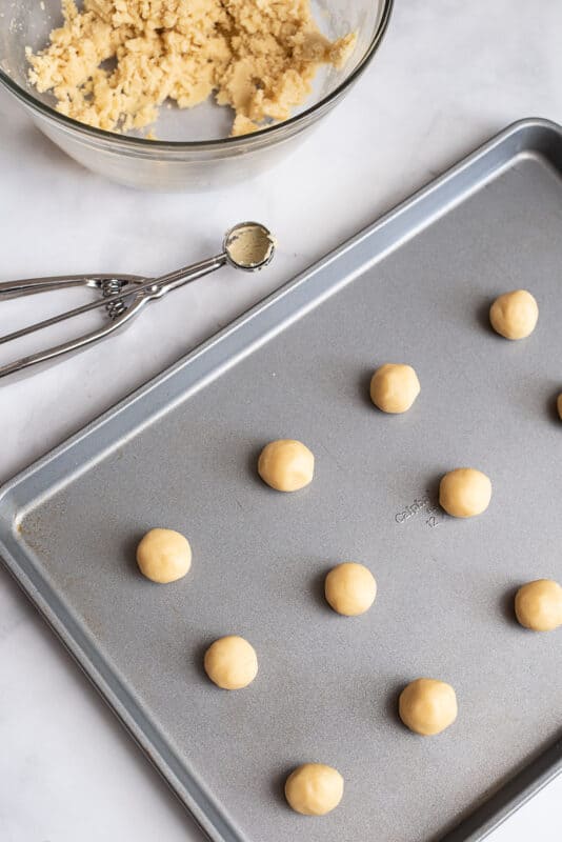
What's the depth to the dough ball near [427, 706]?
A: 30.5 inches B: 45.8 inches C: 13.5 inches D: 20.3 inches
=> A
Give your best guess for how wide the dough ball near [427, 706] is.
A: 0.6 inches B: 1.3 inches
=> B
